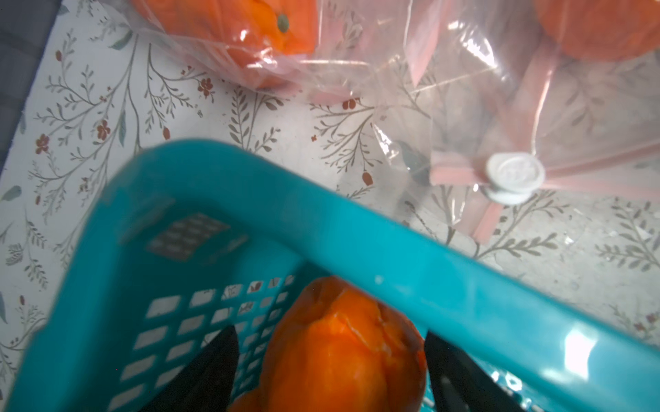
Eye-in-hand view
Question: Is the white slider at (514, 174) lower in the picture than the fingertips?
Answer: No

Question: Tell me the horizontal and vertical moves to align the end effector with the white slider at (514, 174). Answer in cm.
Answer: Right by 6.1 cm; up by 6.2 cm

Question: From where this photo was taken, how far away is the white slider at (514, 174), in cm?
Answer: Approximately 7.6 cm

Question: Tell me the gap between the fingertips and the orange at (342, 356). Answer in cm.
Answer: Approximately 1.5 cm

